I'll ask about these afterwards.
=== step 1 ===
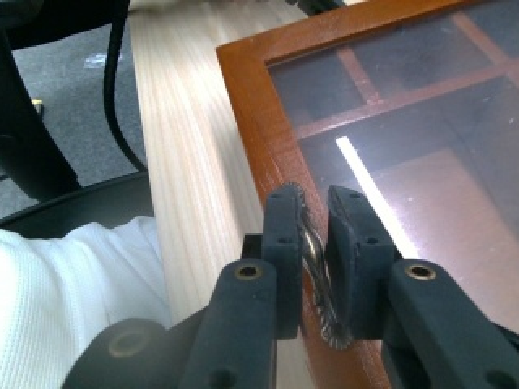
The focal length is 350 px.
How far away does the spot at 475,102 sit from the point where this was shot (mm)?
165 millimetres

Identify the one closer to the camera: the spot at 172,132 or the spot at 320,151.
The spot at 320,151

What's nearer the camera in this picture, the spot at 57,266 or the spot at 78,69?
The spot at 57,266

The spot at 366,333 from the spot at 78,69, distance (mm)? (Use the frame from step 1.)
1608 millimetres

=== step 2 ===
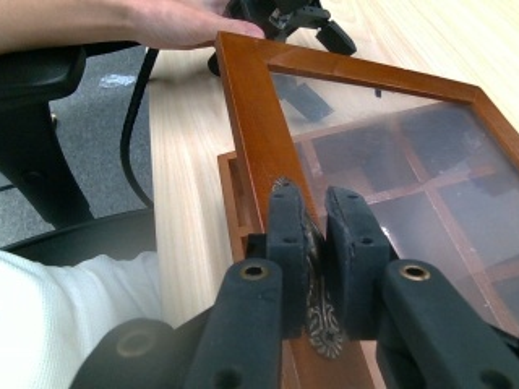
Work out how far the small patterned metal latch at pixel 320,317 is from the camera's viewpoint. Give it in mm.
92 millimetres

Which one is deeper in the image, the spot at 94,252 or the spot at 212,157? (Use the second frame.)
The spot at 94,252

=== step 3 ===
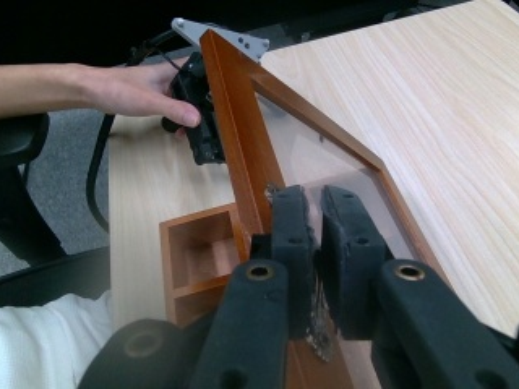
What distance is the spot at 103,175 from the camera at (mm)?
1265 millimetres

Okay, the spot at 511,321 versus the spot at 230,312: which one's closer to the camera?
The spot at 230,312

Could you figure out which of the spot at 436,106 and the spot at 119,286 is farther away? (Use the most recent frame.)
The spot at 436,106

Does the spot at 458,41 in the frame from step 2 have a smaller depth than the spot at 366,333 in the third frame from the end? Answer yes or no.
No

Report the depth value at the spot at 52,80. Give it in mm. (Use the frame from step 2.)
321 millimetres

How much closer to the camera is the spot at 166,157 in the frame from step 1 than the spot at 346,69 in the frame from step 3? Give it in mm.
227 millimetres

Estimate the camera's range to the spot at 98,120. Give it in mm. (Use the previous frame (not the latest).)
1373 millimetres

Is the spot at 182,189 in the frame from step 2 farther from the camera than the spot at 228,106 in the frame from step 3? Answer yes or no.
Yes

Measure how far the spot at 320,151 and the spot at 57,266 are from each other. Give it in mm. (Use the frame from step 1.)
225 millimetres

